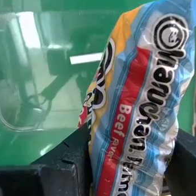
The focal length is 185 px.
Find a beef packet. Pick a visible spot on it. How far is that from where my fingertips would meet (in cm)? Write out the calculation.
Where the fingertips would meet: pixel (131, 129), depth ≈ 10.9 cm
Beef packet: pixel (128, 138), depth ≈ 7.0 cm
Forward = object depth - fingertip depth = 7.0 - 10.9 = -3.9 cm
Right of the fingertips ≈ -0.5 cm
Down from the fingertips ≈ -0.3 cm
Total distance = sqrt(forward^2 + right^2 + down^2) = sqrt((-3.9)^2 + (-0.5)^2 + (-0.3)^2) = 3.9 cm
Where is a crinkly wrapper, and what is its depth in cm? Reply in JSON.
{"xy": [120, 172], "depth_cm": 7.2}
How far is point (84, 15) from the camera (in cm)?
21.1
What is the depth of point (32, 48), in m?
0.211
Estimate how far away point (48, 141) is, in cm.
24.4
